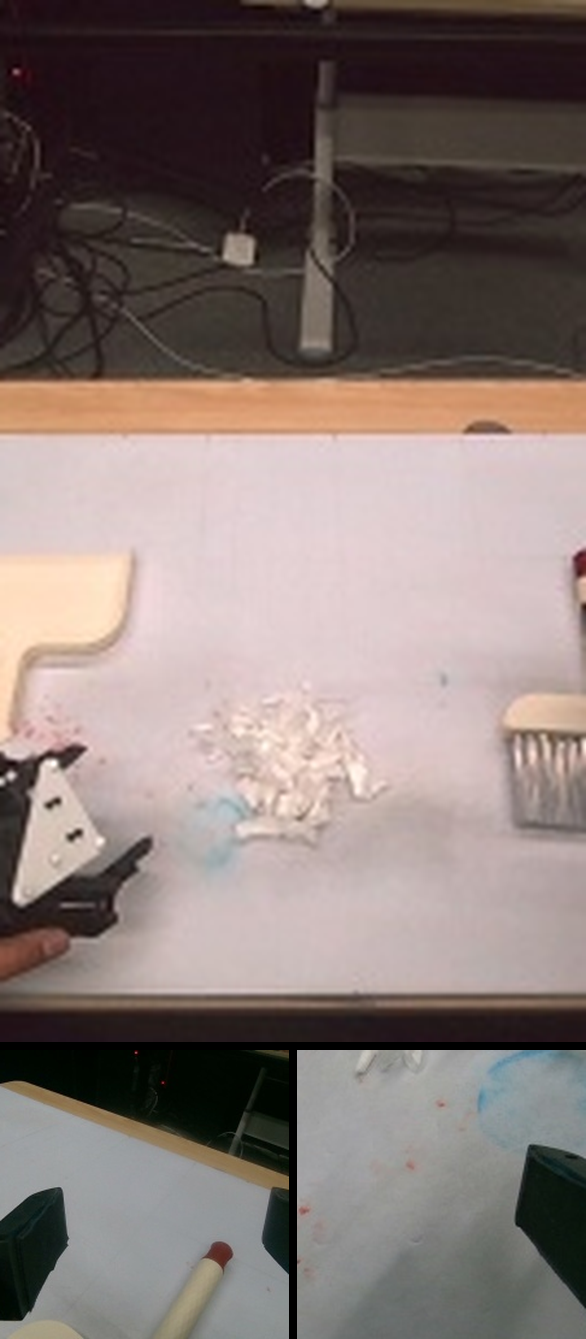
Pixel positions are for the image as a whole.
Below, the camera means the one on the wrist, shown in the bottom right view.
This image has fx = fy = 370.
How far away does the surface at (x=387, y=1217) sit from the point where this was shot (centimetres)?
about 13.4 cm
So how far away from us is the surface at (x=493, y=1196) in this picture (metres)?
about 0.131 m
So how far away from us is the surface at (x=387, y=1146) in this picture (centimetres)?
about 14.8 cm
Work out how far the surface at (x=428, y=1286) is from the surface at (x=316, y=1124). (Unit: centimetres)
about 8.9 cm
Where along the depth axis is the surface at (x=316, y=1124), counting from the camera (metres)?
about 0.160 m
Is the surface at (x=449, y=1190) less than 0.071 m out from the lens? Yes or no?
no
